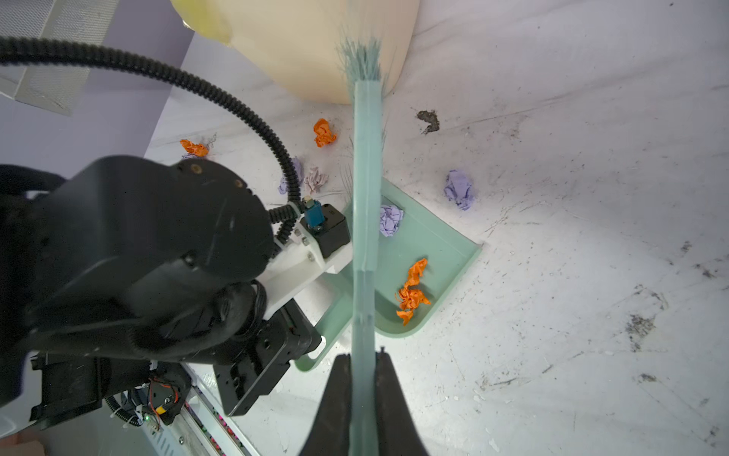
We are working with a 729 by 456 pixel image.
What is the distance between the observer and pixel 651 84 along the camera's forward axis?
22.4 cm

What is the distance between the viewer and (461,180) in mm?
273

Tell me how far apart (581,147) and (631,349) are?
164mm

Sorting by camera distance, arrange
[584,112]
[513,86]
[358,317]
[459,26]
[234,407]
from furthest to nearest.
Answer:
[459,26] → [513,86] → [584,112] → [234,407] → [358,317]

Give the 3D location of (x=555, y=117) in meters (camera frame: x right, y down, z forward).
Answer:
(0.190, -0.094, 0.248)

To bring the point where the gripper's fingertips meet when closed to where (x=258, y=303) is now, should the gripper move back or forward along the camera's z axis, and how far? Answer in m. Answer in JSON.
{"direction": "forward", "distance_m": 0.090}

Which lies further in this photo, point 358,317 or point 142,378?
point 142,378

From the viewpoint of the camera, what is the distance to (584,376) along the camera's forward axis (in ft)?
0.699

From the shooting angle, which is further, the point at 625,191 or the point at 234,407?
the point at 625,191

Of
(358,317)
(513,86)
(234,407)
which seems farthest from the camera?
(513,86)

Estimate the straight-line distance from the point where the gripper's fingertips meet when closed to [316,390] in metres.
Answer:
0.253

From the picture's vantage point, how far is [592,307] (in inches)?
8.57

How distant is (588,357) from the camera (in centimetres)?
21.4

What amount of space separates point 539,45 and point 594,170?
0.133 metres

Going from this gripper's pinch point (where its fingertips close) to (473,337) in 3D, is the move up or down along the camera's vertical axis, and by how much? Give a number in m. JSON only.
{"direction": "down", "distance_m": 0.055}

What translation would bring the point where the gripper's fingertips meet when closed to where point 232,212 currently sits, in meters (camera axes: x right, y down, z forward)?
(-0.059, -0.054, 0.026)

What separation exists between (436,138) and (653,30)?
0.200m

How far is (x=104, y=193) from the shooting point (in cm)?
8.4

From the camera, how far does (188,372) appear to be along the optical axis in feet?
1.274

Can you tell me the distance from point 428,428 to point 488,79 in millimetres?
343

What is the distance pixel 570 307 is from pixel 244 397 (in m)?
0.269

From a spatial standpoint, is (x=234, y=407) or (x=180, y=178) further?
(x=234, y=407)

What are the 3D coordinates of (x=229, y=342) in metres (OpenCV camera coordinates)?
(-0.089, 0.078, 0.174)

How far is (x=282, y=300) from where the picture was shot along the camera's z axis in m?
0.192

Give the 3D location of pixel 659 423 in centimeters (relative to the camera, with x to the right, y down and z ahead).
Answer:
(22.6, 14.4, 19.3)

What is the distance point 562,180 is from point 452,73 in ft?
0.518

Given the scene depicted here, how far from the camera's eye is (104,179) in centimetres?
8.5
